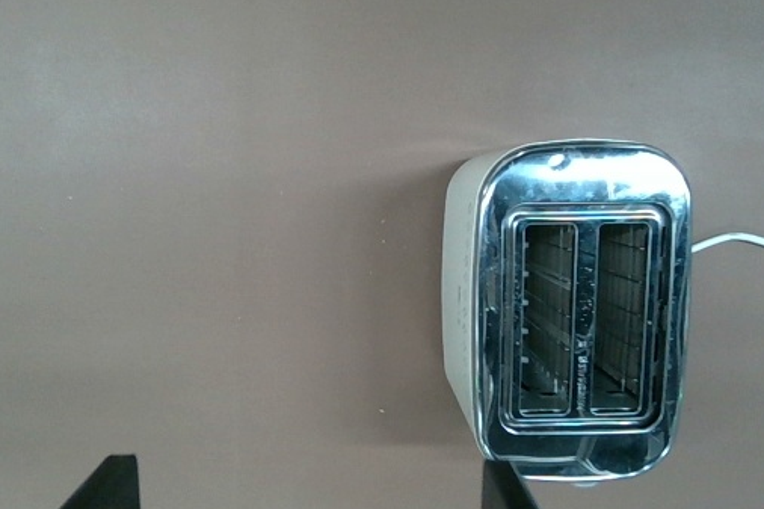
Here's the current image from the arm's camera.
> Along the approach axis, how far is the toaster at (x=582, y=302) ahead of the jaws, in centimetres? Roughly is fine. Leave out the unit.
26
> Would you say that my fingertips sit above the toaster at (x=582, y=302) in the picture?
no
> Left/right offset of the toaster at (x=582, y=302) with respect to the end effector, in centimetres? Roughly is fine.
18 to the right
